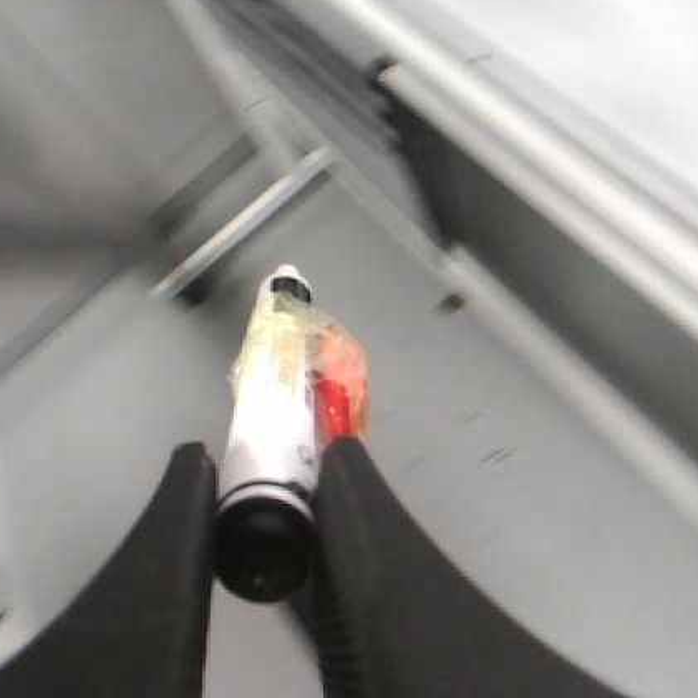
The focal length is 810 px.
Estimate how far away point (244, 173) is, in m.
1.407
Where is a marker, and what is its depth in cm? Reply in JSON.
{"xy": [262, 541], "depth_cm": 9.9}
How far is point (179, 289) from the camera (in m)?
1.341
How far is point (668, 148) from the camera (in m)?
0.290
